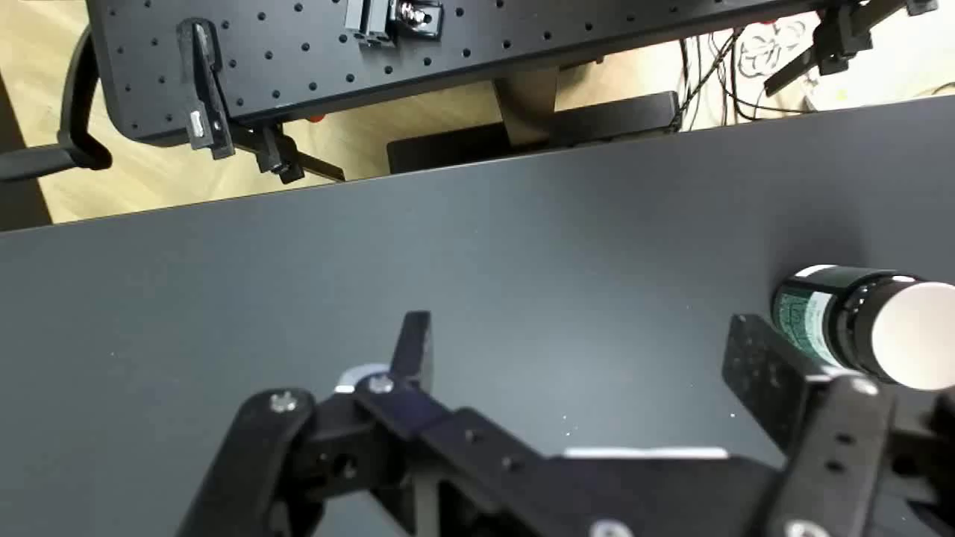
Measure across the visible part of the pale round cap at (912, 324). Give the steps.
Real size ~ 5.2 cm
Opposite edges: (912, 285), (912, 387)
Size in pixels = 387 - 285 = 102 px
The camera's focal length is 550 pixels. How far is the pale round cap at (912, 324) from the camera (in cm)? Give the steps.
Distance = focal length * real size / size in pixels = 550 * 5.2 / 102 = 28.0 cm
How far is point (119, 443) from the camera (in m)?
0.467
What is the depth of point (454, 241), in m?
0.424
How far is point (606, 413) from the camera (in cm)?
41.7
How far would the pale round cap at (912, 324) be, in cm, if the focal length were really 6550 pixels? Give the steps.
Distance = focal length * real size / size in pixels = 6550 * 5.2 / 102 = 333.9 cm
